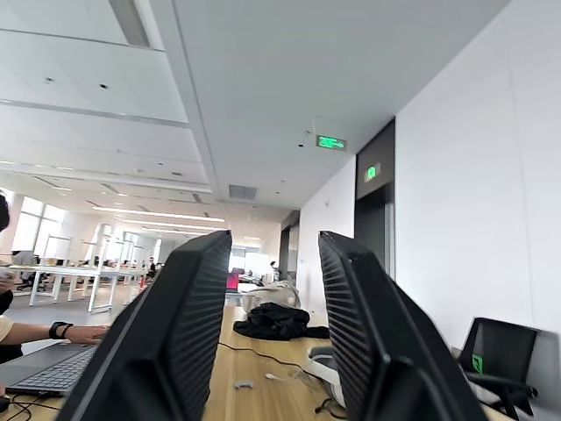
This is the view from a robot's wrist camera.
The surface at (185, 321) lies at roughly 6 centimetres from the camera.
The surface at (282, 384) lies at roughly 66 centimetres from the camera.
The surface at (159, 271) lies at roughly 7 centimetres from the camera.
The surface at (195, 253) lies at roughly 7 centimetres from the camera.
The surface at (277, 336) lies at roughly 109 centimetres from the camera.
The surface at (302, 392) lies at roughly 62 centimetres from the camera.
